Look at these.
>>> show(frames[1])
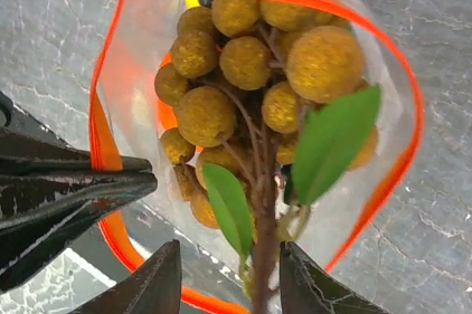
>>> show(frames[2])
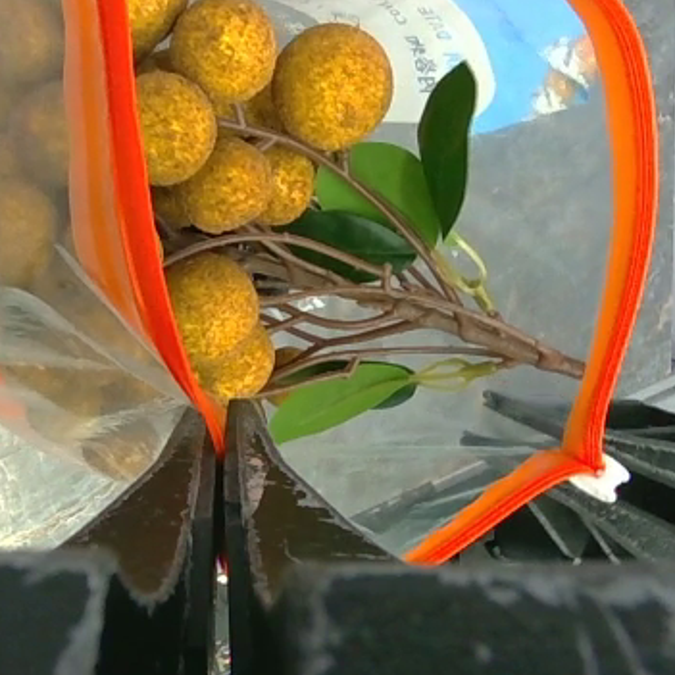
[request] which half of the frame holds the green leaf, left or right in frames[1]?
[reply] right
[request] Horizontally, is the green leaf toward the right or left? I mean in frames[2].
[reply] right
